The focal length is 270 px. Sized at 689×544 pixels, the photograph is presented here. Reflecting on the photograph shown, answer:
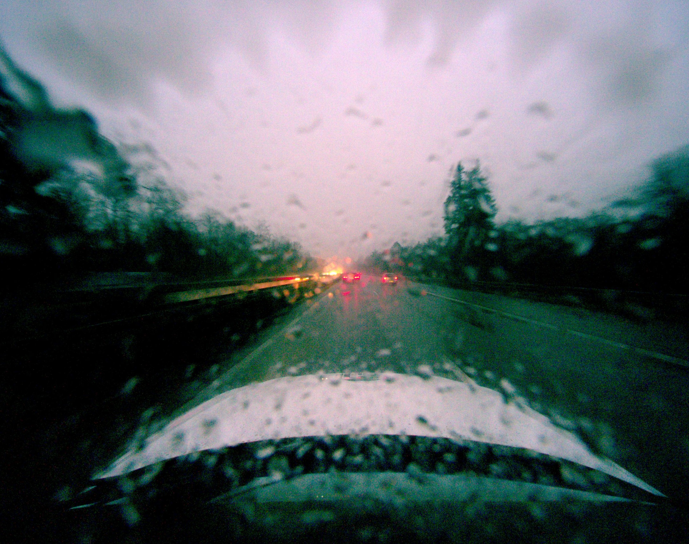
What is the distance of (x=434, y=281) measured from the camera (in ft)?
108

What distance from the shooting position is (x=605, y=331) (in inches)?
256

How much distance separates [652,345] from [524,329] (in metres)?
2.21

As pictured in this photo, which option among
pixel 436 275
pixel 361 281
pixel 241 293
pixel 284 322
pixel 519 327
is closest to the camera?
pixel 519 327

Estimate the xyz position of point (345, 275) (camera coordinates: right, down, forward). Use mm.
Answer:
(139, 304, 27578)

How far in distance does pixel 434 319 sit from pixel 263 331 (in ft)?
16.9

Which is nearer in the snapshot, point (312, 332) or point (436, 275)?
point (312, 332)

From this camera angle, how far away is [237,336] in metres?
6.59

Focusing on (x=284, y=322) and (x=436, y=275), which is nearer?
(x=284, y=322)

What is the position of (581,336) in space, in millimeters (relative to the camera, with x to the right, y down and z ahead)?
(5668, 1511, 6272)

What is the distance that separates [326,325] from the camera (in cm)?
785

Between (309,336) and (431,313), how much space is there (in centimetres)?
493

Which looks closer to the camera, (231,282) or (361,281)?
(231,282)

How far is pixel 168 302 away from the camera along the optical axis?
624 centimetres

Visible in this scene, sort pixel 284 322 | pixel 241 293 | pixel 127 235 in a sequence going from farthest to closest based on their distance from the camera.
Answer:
pixel 127 235, pixel 241 293, pixel 284 322

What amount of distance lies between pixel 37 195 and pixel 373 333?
116ft

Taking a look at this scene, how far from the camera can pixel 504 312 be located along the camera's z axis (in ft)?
31.7

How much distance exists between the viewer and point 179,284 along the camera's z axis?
254 inches

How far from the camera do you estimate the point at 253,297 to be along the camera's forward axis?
10.1m

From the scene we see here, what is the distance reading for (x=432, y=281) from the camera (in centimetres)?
3294

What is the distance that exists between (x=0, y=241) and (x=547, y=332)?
41474 millimetres

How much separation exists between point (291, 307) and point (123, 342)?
659 cm

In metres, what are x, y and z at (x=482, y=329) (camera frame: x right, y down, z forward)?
(3.58, 1.48, 6.87)
